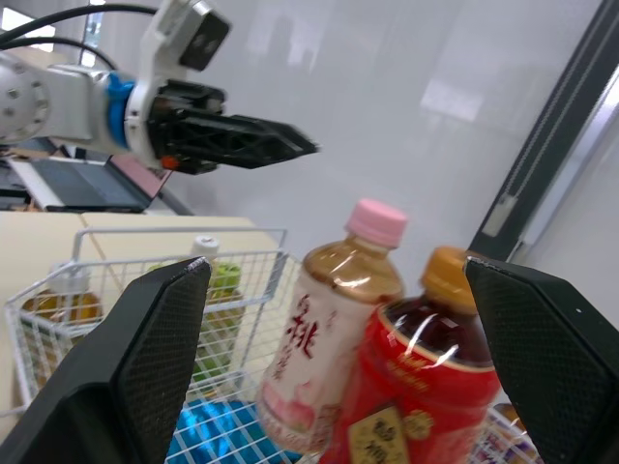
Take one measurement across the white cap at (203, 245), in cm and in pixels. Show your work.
Real size: about 2.9 cm
Edge pixels: (192, 245), (218, 247)
Size in pixels = sqrt((218 - 192)^2 + (247 - 245)^2) = 26 px
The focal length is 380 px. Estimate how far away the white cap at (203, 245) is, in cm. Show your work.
Depth = focal length * real size / size in pixels = 380 * 2.9 / 26 = 42.4 cm
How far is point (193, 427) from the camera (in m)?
0.258
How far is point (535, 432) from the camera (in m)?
0.074
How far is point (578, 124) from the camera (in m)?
0.592
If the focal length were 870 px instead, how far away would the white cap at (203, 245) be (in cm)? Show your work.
Depth = focal length * real size / size in pixels = 870 * 2.9 / 26 = 97.0 cm
